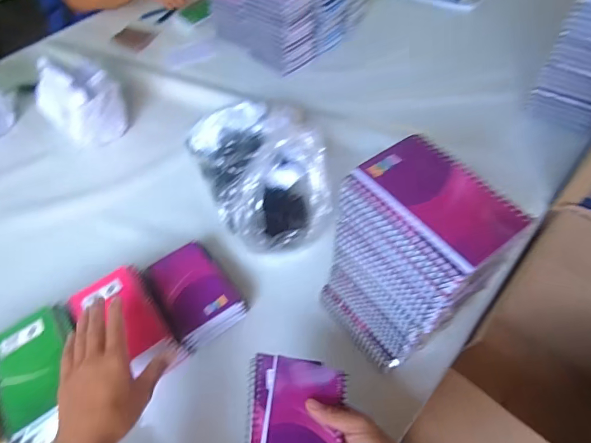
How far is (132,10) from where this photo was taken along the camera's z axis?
106.4 cm

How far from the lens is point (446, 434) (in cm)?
60.0

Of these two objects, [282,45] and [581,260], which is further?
[282,45]

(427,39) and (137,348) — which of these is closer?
(137,348)

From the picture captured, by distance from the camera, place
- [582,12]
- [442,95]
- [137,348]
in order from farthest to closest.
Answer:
[442,95]
[582,12]
[137,348]

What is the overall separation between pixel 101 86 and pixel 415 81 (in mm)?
742

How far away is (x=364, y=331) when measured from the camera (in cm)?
50.7

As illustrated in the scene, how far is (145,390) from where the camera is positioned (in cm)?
38.4

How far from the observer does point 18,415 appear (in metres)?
0.442

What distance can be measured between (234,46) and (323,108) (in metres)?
0.283

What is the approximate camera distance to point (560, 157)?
76.7cm

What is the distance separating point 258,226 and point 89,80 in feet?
1.400

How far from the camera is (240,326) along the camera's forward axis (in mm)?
562

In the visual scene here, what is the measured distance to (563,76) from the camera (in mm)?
715

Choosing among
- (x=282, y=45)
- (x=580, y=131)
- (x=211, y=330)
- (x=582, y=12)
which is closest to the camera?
(x=211, y=330)

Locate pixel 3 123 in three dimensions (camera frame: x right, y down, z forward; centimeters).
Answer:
(-63.2, -21.3, 82.3)

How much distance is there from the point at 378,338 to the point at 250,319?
184mm

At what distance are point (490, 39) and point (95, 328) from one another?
100.1cm

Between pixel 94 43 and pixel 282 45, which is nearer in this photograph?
pixel 282 45

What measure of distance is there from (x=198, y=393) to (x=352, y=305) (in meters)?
0.228

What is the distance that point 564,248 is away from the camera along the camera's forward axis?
0.778 m

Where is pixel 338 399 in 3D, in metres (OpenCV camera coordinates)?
(0.045, 0.188, 0.422)

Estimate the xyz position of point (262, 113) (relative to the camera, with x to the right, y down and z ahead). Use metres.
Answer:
(-0.059, -0.190, 0.685)
